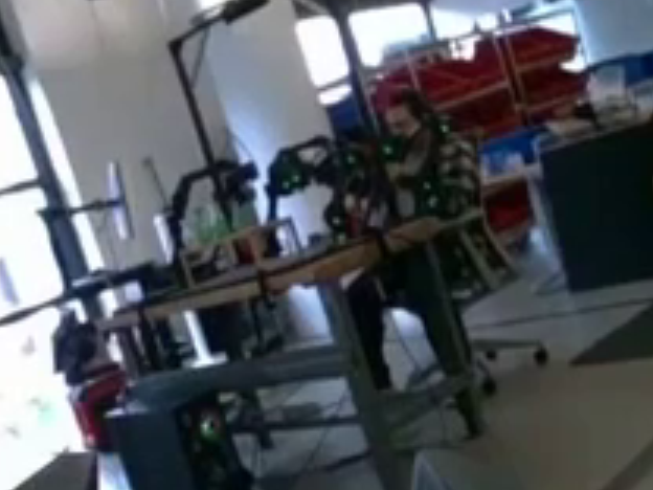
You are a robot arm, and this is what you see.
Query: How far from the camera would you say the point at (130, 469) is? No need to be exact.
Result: 390 cm, roughly.
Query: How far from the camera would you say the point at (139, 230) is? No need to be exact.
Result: 596 cm, roughly.
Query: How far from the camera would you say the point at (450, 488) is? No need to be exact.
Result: 10 cm, roughly.
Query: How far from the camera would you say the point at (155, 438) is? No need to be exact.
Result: 379 cm, roughly.
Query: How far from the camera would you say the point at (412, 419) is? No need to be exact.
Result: 402 cm, roughly.
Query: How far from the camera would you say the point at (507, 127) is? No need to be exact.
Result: 556 cm, roughly.
